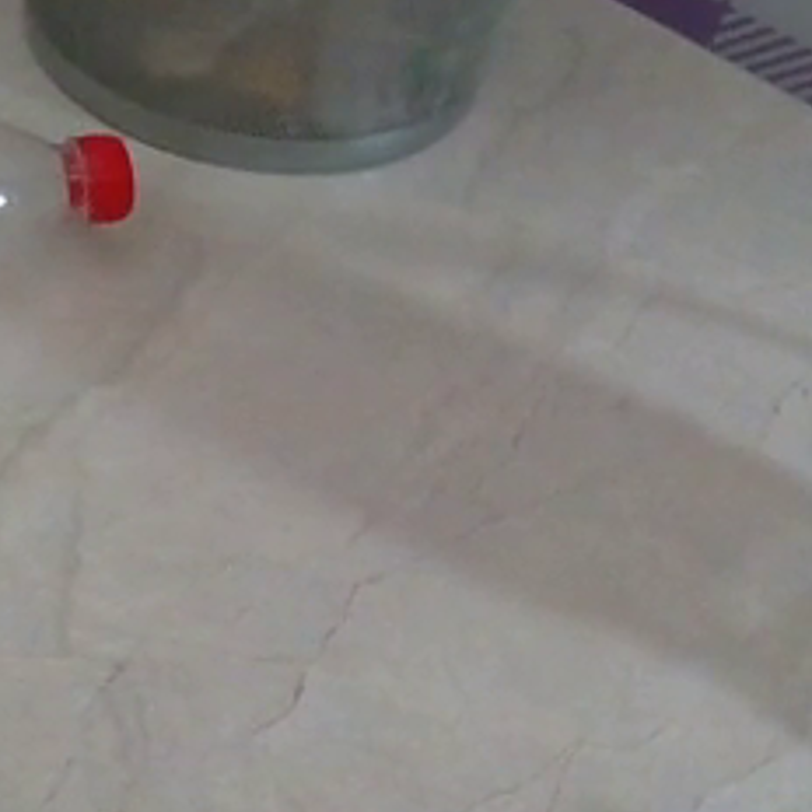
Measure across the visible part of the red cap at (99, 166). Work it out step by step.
True size ≈ 3.1 cm
Opposite edges: (99, 134), (99, 222)
Size in the image = 222 - 134 = 88 px
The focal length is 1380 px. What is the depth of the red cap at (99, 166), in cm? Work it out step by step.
Depth = focal length × true size / size in the image = 1380 × 3.1 / 88 = 48.6 cm
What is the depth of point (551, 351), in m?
0.534
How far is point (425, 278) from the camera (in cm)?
55.0
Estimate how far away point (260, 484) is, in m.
0.467
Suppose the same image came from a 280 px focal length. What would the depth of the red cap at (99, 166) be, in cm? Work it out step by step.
Depth = focal length × true size / size in the image = 280 × 3.1 / 88 = 9.9 cm
